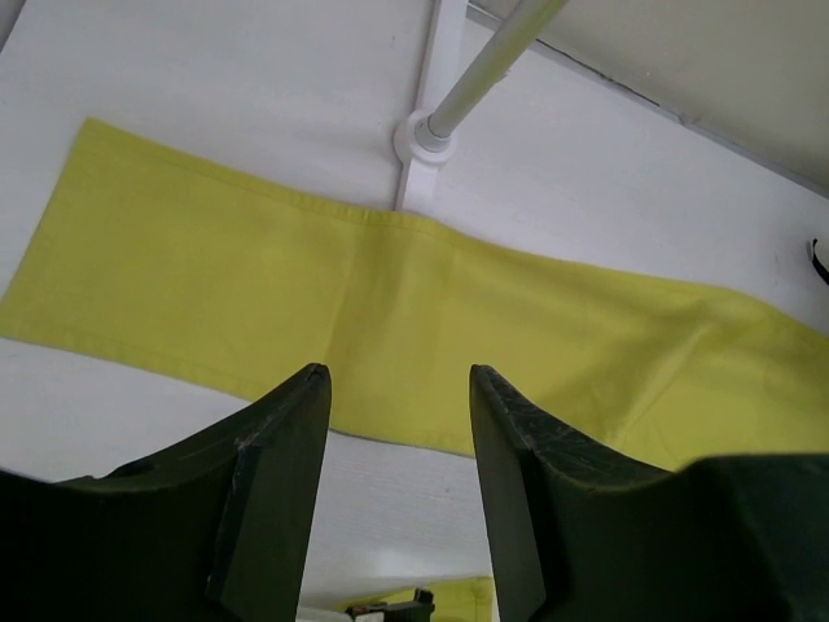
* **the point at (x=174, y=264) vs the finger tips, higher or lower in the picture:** higher
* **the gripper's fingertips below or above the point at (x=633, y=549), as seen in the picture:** above
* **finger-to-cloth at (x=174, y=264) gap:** 0.338 m
